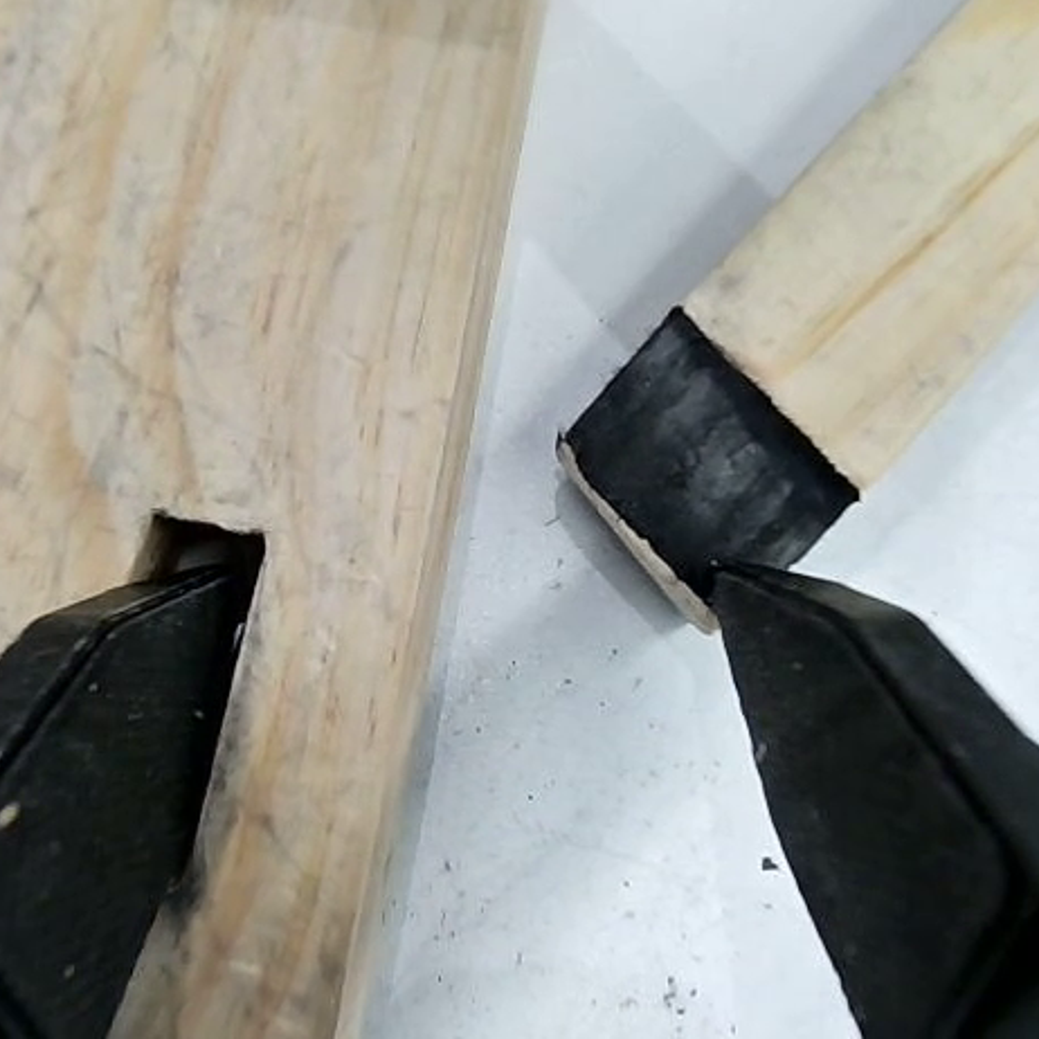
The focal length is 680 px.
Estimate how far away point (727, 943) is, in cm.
9.8
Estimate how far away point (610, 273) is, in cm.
11.8
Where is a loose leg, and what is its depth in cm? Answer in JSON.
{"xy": [893, 295], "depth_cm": 9.3}
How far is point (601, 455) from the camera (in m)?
0.098
